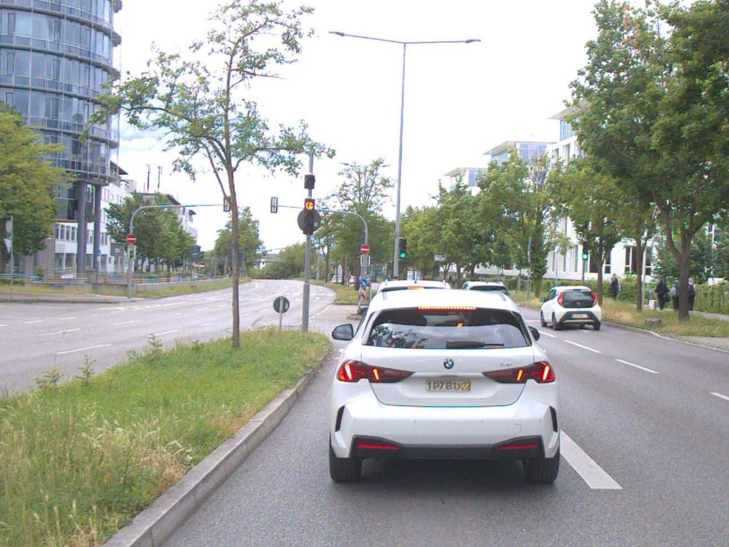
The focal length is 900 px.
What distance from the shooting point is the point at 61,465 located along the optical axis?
580cm

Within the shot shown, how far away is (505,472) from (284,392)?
552 cm

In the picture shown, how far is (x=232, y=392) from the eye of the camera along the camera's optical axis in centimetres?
1068

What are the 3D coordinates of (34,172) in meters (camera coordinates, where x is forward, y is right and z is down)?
(50.86, -17.90, -5.24)

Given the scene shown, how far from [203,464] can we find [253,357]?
7.68m

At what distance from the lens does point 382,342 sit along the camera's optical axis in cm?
655

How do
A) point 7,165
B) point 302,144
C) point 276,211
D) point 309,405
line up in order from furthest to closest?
point 276,211 > point 7,165 > point 302,144 > point 309,405

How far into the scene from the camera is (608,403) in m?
11.8

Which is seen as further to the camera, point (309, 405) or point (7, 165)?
point (7, 165)

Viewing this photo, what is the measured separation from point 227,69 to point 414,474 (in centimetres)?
1051

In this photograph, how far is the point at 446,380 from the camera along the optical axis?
6506 mm

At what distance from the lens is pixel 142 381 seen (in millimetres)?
11618

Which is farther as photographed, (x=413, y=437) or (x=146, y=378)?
(x=146, y=378)

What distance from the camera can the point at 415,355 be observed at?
254 inches

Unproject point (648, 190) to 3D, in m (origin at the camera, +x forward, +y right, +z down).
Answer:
(33.83, 10.88, -3.03)

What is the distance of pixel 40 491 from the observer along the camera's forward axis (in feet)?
17.5

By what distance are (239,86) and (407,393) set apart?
1073 cm

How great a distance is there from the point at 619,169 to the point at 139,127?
2031 centimetres

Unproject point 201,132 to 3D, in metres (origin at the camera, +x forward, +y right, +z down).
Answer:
(15.08, -2.66, -2.20)

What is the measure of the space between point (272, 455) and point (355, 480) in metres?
2.09

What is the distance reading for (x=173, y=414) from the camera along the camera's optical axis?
9094mm

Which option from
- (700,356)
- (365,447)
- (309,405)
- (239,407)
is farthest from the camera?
(700,356)
